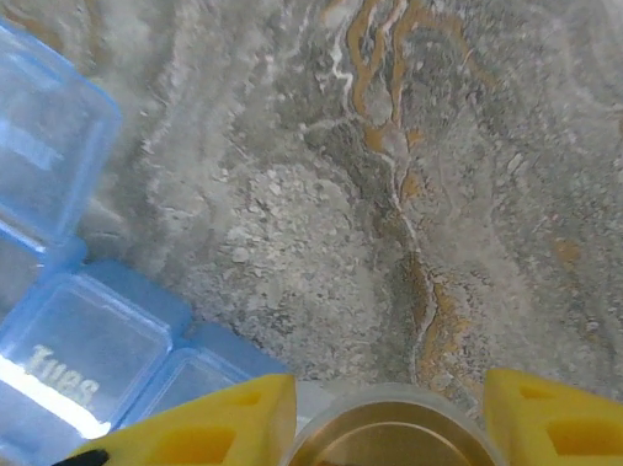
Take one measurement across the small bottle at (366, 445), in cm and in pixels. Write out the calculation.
Actual size ≈ 3.1 cm
Edges: (292, 445), (493, 445)
Size in the image = 493 − 292 = 201 px
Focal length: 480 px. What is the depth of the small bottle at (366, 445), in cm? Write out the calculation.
Depth = focal length × actual size / size in the image = 480 × 3.1 / 201 = 7.4 cm
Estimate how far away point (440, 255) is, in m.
0.129
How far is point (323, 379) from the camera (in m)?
0.129
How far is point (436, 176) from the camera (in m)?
0.127
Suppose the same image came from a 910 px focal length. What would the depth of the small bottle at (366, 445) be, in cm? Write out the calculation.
Depth = focal length × actual size / size in the image = 910 × 3.1 / 201 = 14.0 cm
